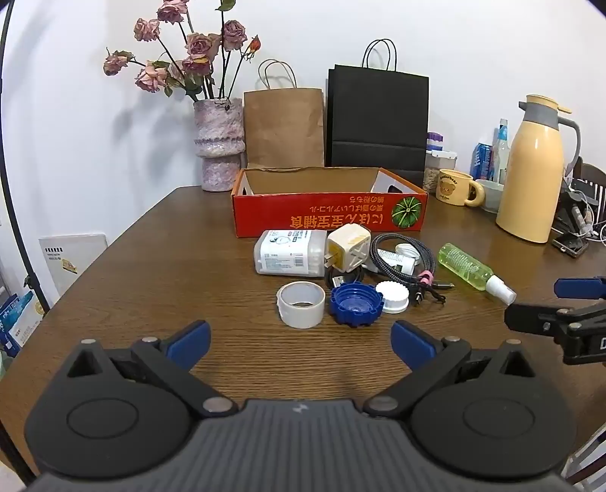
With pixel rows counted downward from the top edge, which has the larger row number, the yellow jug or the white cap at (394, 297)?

the white cap

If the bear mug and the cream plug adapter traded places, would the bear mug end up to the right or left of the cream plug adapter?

left

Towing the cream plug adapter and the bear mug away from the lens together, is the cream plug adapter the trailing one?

yes

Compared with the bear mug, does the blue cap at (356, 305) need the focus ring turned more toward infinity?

no

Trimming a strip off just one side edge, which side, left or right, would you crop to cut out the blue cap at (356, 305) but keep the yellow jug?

left

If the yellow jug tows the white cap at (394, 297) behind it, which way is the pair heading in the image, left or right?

right

